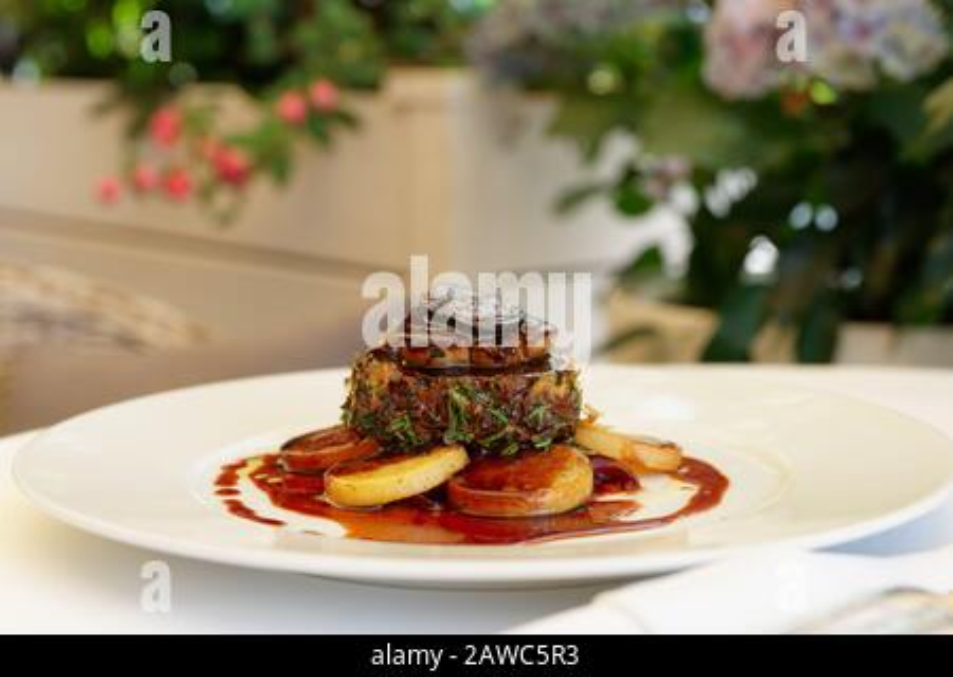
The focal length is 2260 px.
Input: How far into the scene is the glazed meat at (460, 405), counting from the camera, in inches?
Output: 28.1 inches
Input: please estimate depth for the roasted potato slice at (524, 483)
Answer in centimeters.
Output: 69.5 centimeters
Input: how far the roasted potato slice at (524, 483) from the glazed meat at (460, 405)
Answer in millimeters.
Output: 37 millimeters
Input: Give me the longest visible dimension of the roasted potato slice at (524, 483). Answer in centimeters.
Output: 4.5 centimeters
